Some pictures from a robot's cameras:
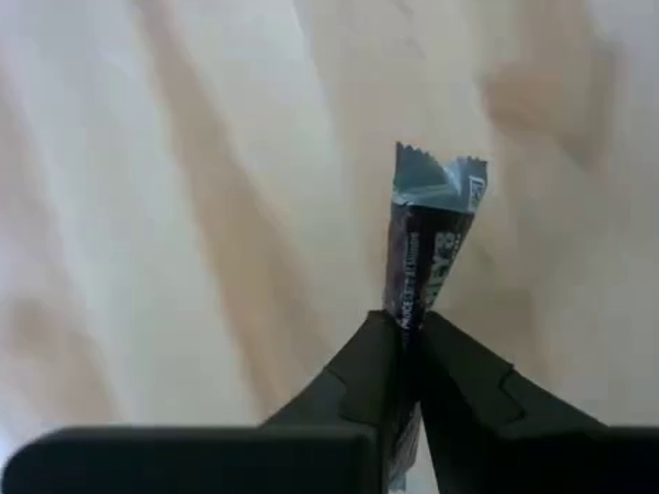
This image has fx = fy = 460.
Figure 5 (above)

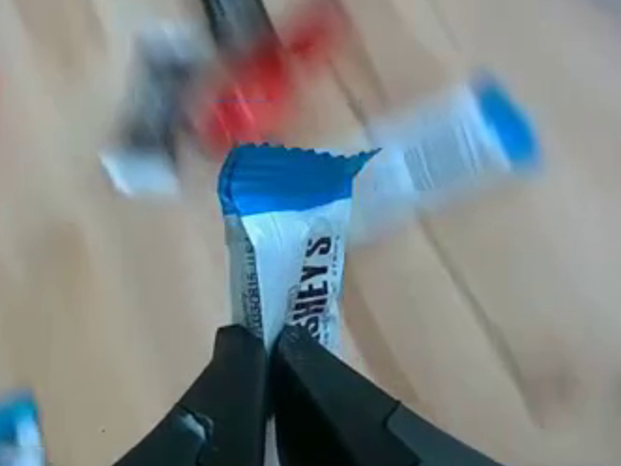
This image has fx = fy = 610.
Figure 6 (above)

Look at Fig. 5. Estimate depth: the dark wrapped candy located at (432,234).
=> 3.4 inches
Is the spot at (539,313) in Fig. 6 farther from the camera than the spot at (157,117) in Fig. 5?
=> yep
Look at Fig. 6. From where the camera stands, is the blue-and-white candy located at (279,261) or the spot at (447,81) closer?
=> the blue-and-white candy located at (279,261)
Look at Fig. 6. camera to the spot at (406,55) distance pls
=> 10.9 inches
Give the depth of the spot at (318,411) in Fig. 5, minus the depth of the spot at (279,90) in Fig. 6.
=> -7.9 inches
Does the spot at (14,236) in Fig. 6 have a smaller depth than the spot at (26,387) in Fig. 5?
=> nope
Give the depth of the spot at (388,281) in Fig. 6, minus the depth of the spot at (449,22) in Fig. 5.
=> 4.5 inches
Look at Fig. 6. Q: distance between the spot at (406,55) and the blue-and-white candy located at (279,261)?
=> 7.8 inches
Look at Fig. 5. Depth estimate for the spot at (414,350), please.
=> 3.6 inches
